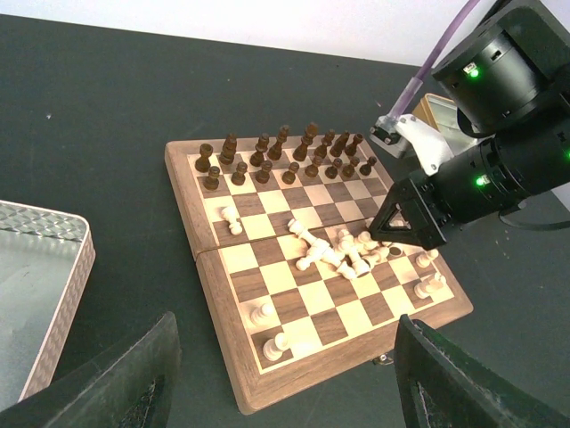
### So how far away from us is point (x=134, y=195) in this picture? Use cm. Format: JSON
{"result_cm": 36.8}

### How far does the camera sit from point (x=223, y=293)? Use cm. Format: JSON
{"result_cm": 31.3}

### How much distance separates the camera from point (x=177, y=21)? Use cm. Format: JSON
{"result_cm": 57.0}

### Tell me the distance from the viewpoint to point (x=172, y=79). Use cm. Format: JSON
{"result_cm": 49.4}

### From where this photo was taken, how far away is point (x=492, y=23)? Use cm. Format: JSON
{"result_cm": 21.9}

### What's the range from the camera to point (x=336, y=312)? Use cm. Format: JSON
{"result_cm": 34.2}

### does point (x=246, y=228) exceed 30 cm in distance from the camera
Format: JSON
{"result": true}

